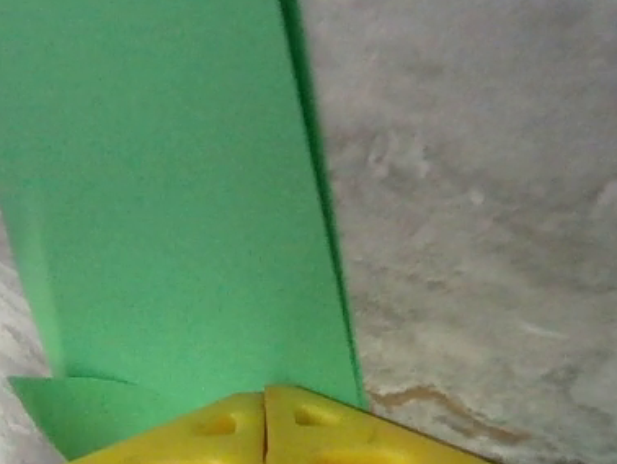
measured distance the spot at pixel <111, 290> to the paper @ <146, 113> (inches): 1.6
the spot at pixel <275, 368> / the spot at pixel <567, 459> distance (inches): 1.6
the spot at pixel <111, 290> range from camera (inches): 4.8
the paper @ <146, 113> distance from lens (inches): 3.7
